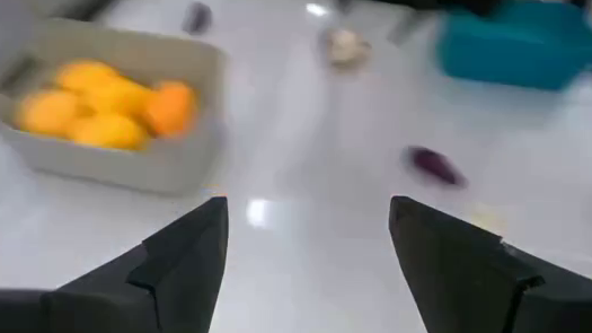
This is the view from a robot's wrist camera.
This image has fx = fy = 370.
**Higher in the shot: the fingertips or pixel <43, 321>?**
The fingertips.

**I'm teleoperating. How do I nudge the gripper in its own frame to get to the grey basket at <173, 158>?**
9.4 centimeters to the left, 4.7 centimeters down and 18.0 centimeters forward.

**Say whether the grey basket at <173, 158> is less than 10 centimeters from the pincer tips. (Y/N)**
N.

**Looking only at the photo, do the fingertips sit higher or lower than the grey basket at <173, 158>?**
Lower.

